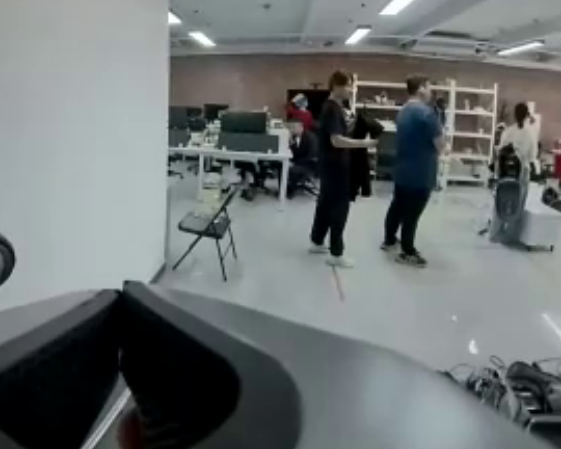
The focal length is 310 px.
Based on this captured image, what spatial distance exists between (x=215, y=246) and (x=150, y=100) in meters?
1.811

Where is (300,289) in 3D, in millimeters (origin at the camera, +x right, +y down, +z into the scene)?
(171, 535, 2824)

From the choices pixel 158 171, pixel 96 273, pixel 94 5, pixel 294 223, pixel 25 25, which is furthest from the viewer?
pixel 294 223

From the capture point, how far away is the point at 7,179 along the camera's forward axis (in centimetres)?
73.3

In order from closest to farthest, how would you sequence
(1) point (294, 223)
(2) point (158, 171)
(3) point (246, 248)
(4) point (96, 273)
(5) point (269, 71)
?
(4) point (96, 273) < (2) point (158, 171) < (3) point (246, 248) < (1) point (294, 223) < (5) point (269, 71)

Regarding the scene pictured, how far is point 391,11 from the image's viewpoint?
3262 mm

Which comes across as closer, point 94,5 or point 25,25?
point 25,25

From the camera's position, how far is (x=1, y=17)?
0.528m

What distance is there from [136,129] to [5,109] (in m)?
1.035

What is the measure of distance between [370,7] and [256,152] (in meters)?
2.764

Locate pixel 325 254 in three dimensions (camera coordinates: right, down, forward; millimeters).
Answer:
(455, 307, 3529)

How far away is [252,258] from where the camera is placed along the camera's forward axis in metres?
3.188

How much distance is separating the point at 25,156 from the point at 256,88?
15.289 ft

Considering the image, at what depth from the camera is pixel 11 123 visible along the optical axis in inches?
27.36

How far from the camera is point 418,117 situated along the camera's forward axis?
10.208 ft

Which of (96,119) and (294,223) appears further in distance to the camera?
(294,223)

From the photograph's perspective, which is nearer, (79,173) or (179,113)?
(79,173)

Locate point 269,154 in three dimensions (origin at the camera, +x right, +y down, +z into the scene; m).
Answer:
(-0.124, -0.906, 4.265)

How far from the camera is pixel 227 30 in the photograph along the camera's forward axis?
177.73 inches

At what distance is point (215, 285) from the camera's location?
2.627 m

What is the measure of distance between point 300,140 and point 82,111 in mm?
4187

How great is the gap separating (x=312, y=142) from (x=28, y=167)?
4619 mm

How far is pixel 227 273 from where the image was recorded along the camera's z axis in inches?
112.51
